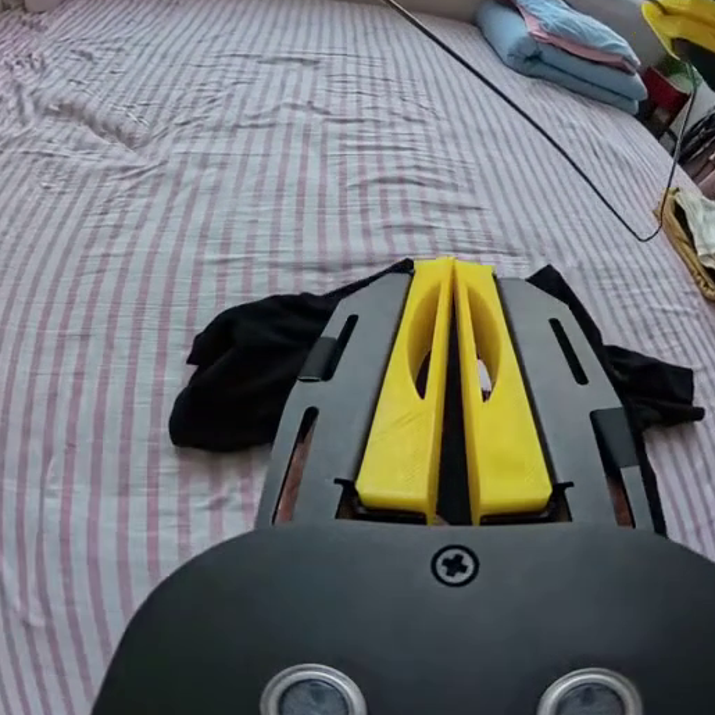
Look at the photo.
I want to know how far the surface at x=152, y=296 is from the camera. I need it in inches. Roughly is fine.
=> Depth: 22 inches.
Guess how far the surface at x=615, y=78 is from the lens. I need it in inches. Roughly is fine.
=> About 41 inches from the camera.
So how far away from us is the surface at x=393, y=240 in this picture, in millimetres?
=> The depth is 657 millimetres.
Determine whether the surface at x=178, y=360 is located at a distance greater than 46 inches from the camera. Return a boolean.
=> false
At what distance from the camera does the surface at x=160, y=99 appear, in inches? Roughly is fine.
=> Around 29 inches.
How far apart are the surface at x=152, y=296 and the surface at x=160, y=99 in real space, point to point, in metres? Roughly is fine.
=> 0.54 metres
